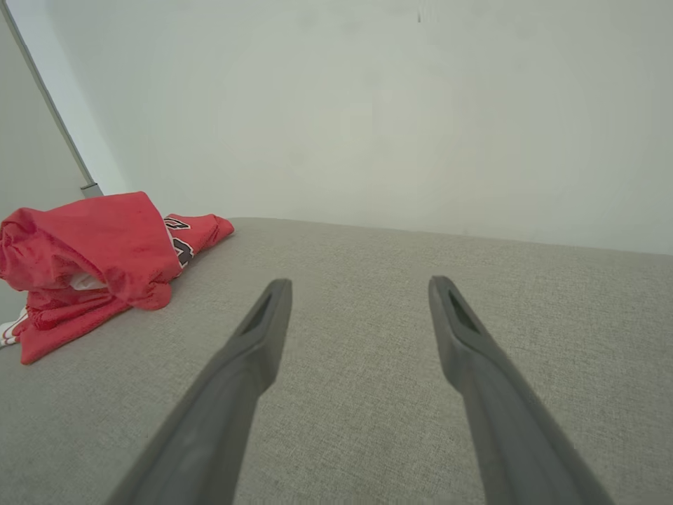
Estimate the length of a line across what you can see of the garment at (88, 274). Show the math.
Real size: about 12.4 cm
Edges: (60, 207), (108, 320)
Size in pixels = sqrt((108 - 60)^2 + (320 - 207)^2) = 123 px
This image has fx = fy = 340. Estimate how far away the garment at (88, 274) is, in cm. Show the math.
Distance = focal length * real size / size in pixels = 340 * 12.4 / 123 = 34.3 cm
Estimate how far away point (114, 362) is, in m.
0.292
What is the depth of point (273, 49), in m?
0.574
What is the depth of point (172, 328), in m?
0.315
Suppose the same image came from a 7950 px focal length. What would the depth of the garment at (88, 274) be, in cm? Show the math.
Distance = focal length * real size / size in pixels = 7950 * 12.4 / 123 = 801.5 cm
